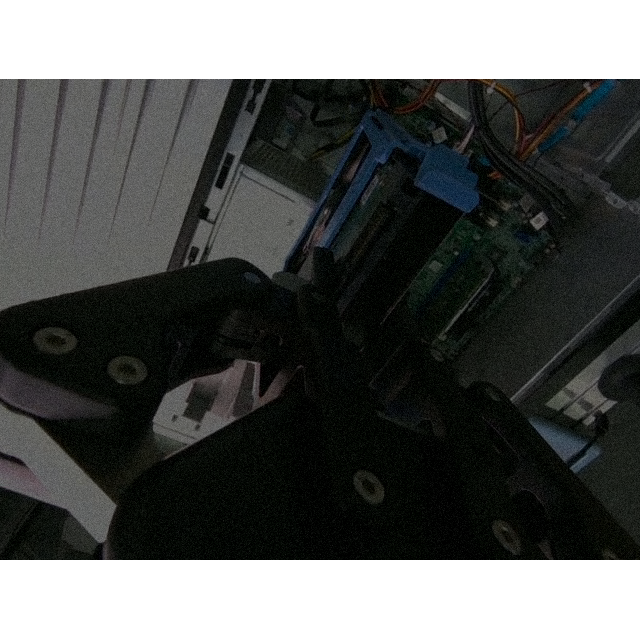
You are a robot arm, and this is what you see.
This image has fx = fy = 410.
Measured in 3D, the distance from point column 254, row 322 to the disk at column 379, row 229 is 2.1 inches.
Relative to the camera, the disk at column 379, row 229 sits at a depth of 5.2 inches.
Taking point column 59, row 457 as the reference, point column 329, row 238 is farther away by 4.0 inches.
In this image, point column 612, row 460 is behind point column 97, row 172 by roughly 55.2 inches.
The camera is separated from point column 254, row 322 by 4.2 inches.
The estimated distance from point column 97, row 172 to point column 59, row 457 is 19.1 inches.
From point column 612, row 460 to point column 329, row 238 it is 89.7 inches.
